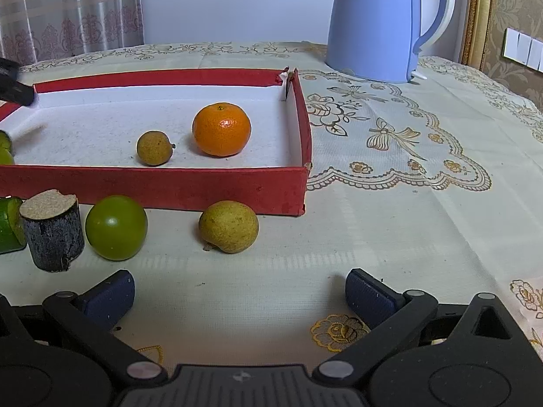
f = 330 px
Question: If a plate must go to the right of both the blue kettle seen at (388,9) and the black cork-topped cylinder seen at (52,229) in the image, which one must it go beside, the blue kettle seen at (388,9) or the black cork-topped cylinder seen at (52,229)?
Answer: The blue kettle

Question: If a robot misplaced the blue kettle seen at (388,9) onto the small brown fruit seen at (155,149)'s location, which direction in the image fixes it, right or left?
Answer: Right

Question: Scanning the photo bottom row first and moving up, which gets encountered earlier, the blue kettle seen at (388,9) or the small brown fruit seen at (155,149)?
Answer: The small brown fruit

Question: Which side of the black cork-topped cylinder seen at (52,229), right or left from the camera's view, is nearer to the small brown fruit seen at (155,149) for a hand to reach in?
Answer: Right

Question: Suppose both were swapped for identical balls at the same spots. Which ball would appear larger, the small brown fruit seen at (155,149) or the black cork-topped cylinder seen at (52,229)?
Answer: The black cork-topped cylinder

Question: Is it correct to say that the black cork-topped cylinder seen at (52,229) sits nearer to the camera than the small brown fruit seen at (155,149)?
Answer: Yes

